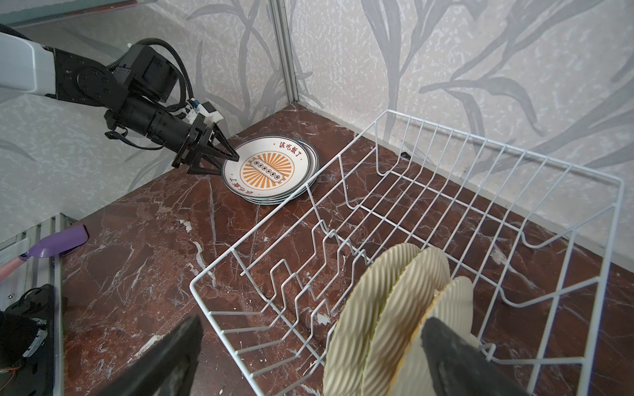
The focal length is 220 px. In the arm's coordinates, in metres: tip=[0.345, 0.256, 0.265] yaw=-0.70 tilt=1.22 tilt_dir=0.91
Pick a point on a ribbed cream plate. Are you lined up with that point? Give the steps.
Ribbed cream plate: at (348, 347)
Where the gripper would land, going straight down: (328, 373)
Offset right in the picture: about 0.018 m
Offset up in the picture: about 0.015 m
Picture right, in the arm's axes = (cos(yaw), sin(yaw)) = (cos(-0.70), sin(-0.70)) = (0.765, -0.644)
Picture up, in the arm's axes = (-sin(yaw), cos(yaw)) = (0.644, 0.765)
Move = offset right * picture right + offset up * picture up = 0.018 * (0.765, -0.644) + 0.015 * (0.644, 0.765) = (0.023, 0.000) m
Target = tip + move = (0.345, 0.256) + (0.023, 0.000) = (0.368, 0.256) m
Length of the move = sqrt(0.023^2 + 0.000^2) = 0.023 m
Lined up (within 0.02 m)? 0.023 >= 0.02, so no
